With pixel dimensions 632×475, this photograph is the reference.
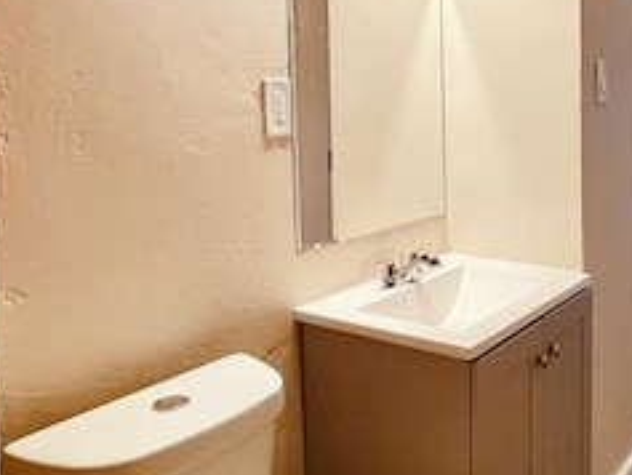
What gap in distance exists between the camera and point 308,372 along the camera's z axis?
1680 mm

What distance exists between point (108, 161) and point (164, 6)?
0.30m

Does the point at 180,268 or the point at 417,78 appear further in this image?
the point at 417,78

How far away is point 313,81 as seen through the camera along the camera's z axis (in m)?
1.66

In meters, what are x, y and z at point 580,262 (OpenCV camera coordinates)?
(0.69, 0.07, 1.76)

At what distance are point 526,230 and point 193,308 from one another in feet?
2.91

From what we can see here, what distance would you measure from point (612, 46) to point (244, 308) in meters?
1.20

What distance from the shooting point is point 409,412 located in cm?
148

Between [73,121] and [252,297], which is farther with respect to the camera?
[252,297]

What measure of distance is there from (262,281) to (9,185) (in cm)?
55

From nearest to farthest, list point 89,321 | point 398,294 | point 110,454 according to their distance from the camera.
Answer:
point 110,454 < point 89,321 < point 398,294

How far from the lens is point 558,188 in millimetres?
1752

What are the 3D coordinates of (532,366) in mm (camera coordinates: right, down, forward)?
(477, 283, 1512)

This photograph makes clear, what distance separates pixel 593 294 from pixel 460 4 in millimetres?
887

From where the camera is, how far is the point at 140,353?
142 cm

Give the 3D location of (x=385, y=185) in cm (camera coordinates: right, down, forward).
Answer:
(19, -14, 184)

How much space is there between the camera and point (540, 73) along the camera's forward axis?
5.68 ft

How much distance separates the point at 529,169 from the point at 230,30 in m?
0.85

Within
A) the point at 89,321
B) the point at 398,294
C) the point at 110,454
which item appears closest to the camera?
the point at 110,454

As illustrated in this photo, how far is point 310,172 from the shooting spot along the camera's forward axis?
1682mm

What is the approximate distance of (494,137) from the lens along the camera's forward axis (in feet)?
6.12

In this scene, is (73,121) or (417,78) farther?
(417,78)

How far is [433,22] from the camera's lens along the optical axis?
1.88 meters
